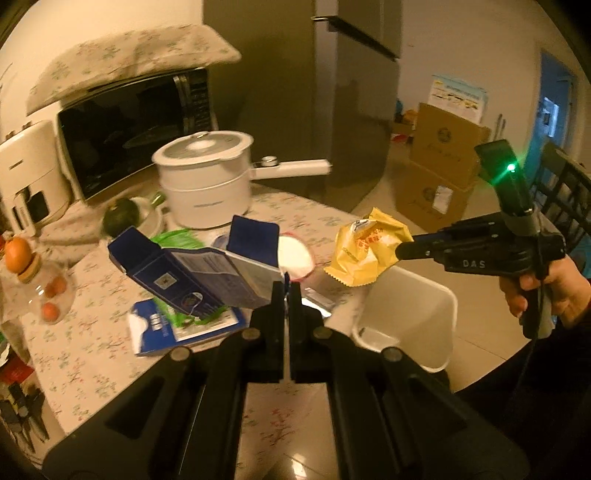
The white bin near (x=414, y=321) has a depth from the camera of 510 mm.
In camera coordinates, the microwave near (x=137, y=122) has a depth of 428 mm.
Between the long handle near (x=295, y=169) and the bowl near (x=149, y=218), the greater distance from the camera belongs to the long handle.
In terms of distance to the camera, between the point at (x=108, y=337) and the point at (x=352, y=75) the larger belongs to the point at (x=352, y=75).
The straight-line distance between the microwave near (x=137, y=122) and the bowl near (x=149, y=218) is 255 mm.
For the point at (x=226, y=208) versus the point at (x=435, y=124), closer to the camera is the point at (x=226, y=208).
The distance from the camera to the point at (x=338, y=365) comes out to 62 mm.
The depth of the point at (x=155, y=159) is 408 mm.
